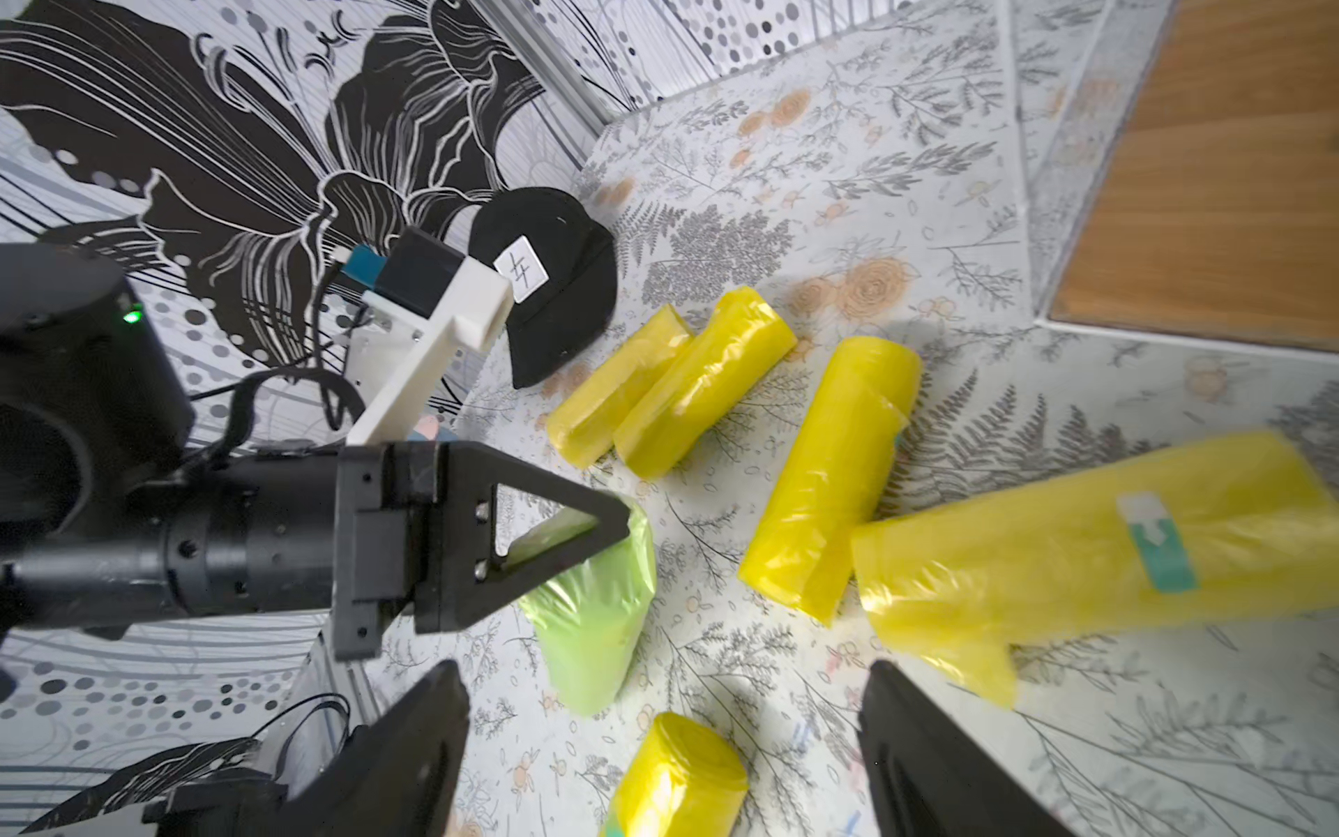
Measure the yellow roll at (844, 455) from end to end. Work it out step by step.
Physical span ≈ 12.9 cm
Edges: (781, 603), (894, 343)
Apparent span = √((894 − 781)² + (603 − 343)²) = 283 px
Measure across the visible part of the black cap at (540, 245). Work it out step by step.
Physical span ≈ 18.4 cm
Edges: (522, 188), (576, 352)
Apparent span = √((576 − 522)² + (352 − 188)²) = 173 px
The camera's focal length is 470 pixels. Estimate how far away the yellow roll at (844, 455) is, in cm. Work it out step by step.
Distance from the camera = focal length × physical span / apparent span = 470 × 12.9 / 283 = 21.4 cm
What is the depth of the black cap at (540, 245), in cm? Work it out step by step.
Distance from the camera = focal length × physical span / apparent span = 470 × 18.4 / 173 = 50.0 cm
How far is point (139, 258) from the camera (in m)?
0.444
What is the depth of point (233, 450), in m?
0.178
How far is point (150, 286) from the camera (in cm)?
45.3
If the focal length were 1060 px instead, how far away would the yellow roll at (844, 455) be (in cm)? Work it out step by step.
Distance from the camera = focal length × physical span / apparent span = 1060 × 12.9 / 283 = 48.3 cm
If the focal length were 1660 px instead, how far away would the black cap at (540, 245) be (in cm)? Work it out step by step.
Distance from the camera = focal length × physical span / apparent span = 1660 × 18.4 / 173 = 176.6 cm
